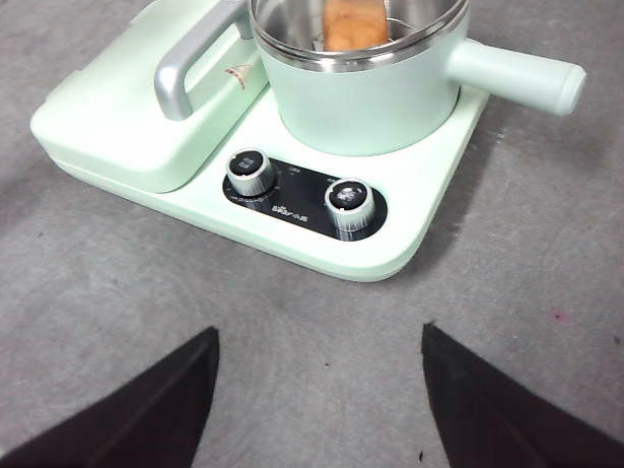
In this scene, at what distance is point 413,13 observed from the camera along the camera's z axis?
368 millimetres

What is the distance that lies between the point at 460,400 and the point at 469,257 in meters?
0.273

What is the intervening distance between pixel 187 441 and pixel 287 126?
0.308 m

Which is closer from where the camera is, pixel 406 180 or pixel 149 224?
pixel 406 180

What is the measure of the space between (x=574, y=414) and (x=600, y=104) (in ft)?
0.931

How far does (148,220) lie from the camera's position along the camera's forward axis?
1.411 feet

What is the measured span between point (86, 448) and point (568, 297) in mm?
328

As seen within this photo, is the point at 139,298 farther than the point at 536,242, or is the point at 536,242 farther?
the point at 139,298

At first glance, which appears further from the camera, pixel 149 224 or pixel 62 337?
pixel 149 224

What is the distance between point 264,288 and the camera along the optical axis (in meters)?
0.367

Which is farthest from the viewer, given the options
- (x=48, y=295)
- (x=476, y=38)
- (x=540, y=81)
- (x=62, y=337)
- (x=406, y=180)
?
(x=476, y=38)

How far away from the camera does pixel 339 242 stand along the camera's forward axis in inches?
12.31

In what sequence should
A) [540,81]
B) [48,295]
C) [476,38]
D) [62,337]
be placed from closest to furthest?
[540,81]
[62,337]
[48,295]
[476,38]

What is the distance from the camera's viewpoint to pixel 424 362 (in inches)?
4.52

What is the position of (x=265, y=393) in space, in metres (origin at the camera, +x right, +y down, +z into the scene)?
(-0.032, 0.111, 0.319)

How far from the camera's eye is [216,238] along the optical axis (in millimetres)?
404

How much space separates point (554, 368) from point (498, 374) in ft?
0.791

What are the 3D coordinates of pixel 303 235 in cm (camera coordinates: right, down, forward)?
(-0.6, 0.1, 32.2)

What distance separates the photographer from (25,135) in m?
0.540

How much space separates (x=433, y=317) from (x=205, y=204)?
7.50 inches

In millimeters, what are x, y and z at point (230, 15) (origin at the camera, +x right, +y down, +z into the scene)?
(-65, -176, 370)

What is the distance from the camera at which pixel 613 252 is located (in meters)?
0.332

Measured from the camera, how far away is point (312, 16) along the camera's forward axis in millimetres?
376
